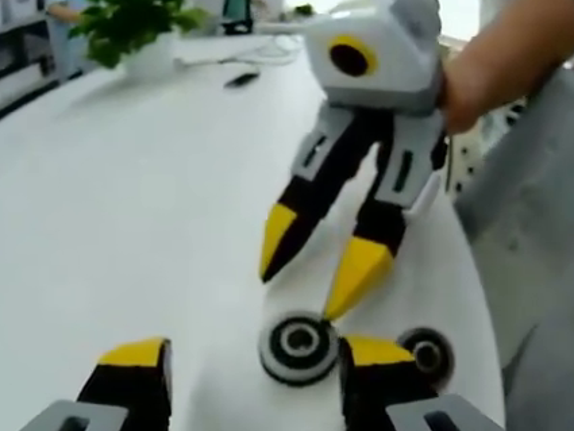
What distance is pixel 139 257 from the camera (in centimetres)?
19.8

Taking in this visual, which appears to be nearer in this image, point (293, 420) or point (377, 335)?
point (293, 420)

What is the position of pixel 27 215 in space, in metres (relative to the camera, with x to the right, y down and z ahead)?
(-0.288, 0.003, 0.224)

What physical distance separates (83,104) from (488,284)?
0.836 m

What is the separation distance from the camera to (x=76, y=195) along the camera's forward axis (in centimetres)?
25.5

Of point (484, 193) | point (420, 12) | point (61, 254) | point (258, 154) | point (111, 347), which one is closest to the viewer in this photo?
point (420, 12)

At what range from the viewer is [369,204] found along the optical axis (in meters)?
0.151

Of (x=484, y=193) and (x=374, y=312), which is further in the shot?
(x=484, y=193)

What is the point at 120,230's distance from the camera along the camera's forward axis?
0.220 m

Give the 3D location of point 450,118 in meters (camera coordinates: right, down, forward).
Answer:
(0.120, -0.068, 0.175)

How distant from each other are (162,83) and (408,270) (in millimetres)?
682

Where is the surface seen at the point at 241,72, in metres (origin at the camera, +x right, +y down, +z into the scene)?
(-0.109, -0.363, 0.657)

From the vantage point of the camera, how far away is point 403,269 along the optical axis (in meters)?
0.202

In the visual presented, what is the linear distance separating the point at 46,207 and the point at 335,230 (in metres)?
0.306

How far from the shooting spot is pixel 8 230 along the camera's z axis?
0.668 ft

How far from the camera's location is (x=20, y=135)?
16.64 inches

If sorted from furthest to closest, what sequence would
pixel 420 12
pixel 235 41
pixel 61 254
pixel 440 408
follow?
pixel 235 41, pixel 61 254, pixel 420 12, pixel 440 408

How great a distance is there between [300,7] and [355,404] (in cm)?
418.6

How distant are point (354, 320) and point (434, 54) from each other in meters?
0.166

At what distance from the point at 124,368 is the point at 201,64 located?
0.897 metres

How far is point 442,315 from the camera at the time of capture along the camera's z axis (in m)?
0.170

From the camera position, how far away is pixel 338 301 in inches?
5.61

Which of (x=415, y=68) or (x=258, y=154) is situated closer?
(x=415, y=68)
